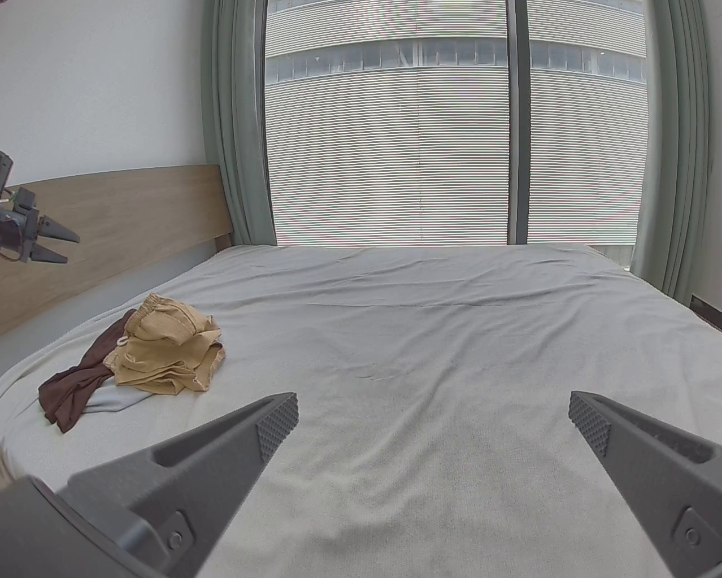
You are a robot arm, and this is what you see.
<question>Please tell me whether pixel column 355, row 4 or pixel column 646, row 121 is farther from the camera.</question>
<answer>Of pixel column 355, row 4 and pixel column 646, row 121, the one with the larger depth is pixel column 355, row 4.</answer>
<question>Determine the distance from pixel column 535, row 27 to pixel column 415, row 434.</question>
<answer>Taking depth into account, pixel column 535, row 27 and pixel column 415, row 434 are 1768 millimeters apart.</answer>
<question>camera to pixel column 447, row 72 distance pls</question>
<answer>Pixel column 447, row 72 has a depth from the camera of 1214 millimeters.</answer>
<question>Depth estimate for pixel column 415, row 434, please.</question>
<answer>The camera sees pixel column 415, row 434 at a depth of 431 millimeters.</answer>
